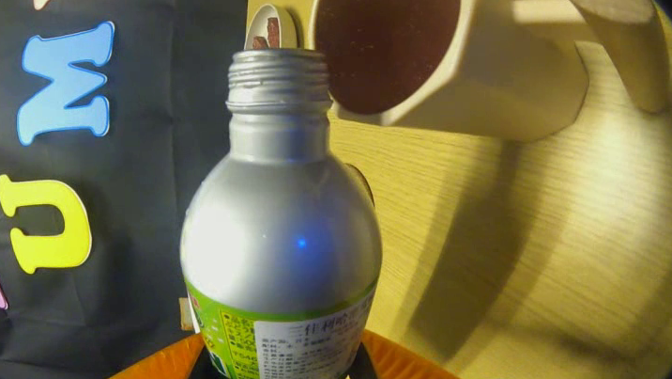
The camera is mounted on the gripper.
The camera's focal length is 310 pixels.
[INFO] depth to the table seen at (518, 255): 16 centimetres.
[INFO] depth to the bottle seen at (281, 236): 7 centimetres.
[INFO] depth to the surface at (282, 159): 8 centimetres.
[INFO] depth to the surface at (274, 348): 8 centimetres.
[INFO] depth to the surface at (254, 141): 8 centimetres.
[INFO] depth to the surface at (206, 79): 67 centimetres.
